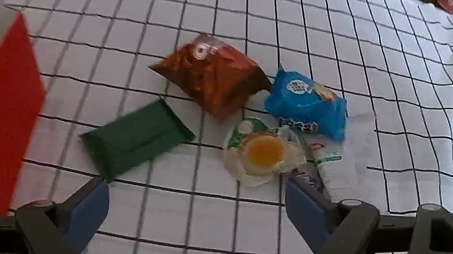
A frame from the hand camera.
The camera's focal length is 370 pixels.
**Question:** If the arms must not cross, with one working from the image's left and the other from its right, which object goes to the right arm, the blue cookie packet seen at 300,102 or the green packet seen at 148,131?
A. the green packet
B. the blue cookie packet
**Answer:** B.

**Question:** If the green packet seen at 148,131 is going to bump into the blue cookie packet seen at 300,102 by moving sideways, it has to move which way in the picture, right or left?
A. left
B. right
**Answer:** B.

